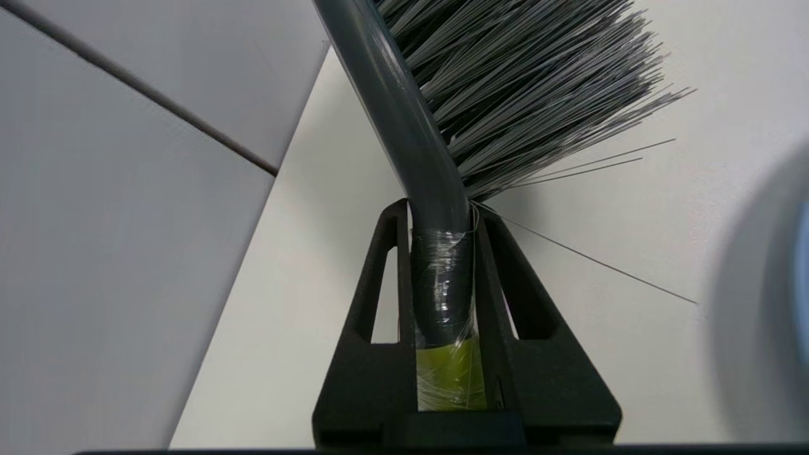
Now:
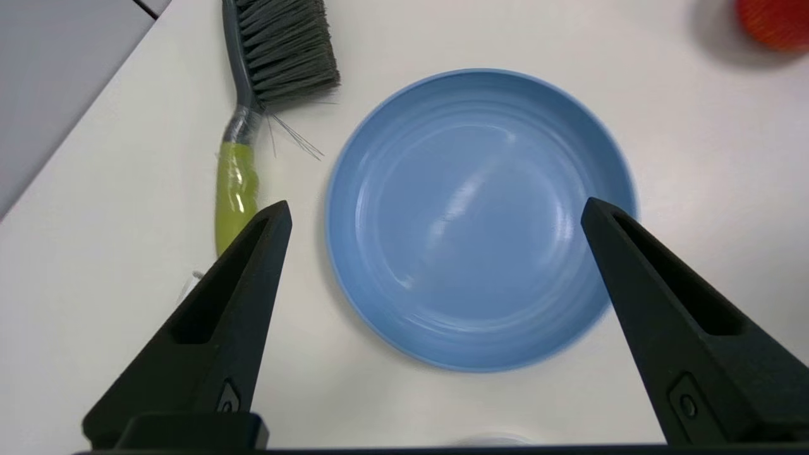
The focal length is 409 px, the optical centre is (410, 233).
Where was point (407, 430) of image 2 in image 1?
out of view
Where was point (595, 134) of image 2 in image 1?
out of view
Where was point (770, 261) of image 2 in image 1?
out of view
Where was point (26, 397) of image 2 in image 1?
out of view
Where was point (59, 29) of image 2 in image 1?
[166, 236]
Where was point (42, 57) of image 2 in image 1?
[149, 285]
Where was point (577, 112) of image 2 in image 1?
out of view
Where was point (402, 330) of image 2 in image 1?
out of view
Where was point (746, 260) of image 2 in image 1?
out of view
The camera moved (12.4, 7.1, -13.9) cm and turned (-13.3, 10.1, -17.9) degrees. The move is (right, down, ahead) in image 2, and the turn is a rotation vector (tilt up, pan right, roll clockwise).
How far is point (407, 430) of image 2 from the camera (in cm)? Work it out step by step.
In image 1: out of view, so can't triangulate
Estimated depth: about 27.5 cm
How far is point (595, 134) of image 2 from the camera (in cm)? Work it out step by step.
In image 1: out of view, so can't triangulate
Estimated depth: about 26.6 cm
